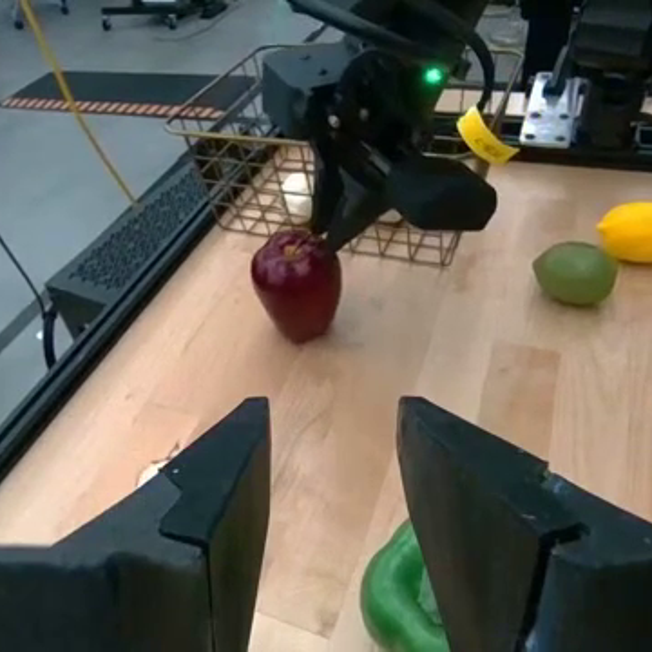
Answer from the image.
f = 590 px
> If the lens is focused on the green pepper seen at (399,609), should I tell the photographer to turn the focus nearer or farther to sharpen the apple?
farther
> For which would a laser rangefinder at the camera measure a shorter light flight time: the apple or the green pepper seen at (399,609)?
the green pepper
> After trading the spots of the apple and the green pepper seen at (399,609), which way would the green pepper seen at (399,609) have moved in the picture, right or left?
left
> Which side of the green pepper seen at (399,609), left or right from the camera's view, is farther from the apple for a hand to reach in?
right
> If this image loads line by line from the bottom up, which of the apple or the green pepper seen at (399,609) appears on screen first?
the green pepper
